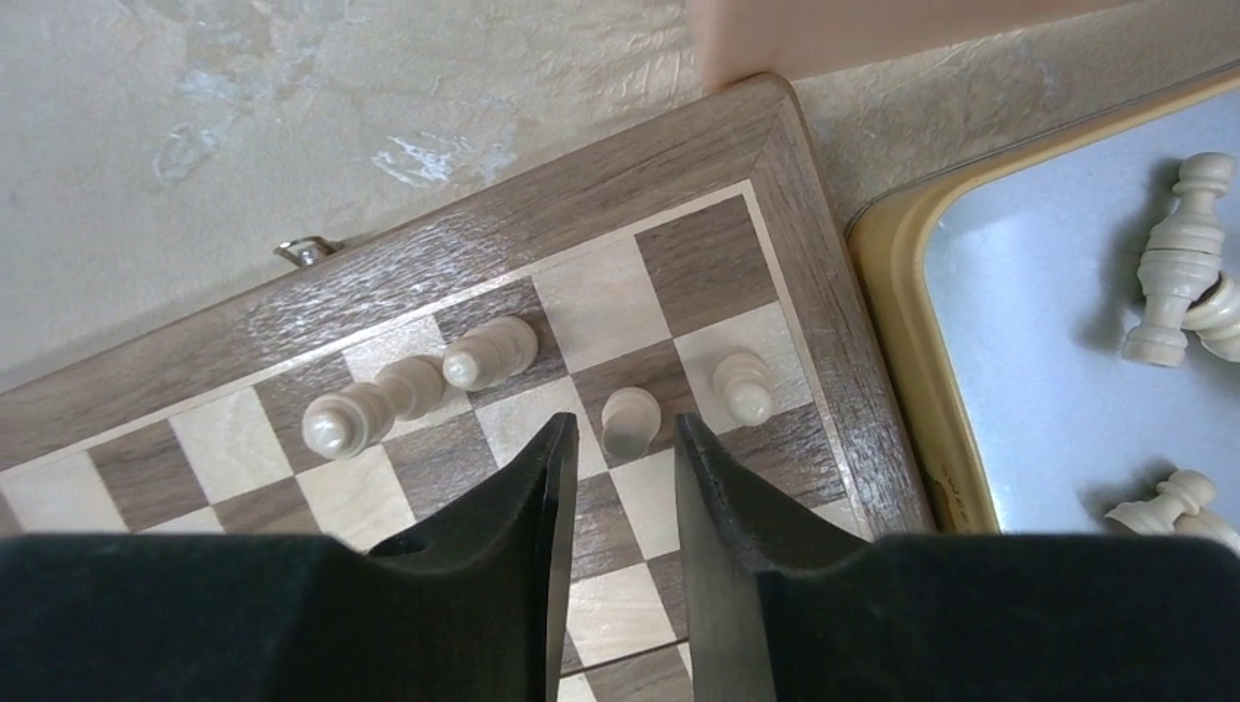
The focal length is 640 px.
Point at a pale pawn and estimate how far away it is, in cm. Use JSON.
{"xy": [493, 351], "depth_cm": 14.7}
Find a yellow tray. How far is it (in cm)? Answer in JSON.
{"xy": [892, 230], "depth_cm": 15.0}
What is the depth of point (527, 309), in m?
0.18
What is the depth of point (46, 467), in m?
0.20
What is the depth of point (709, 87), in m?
0.18
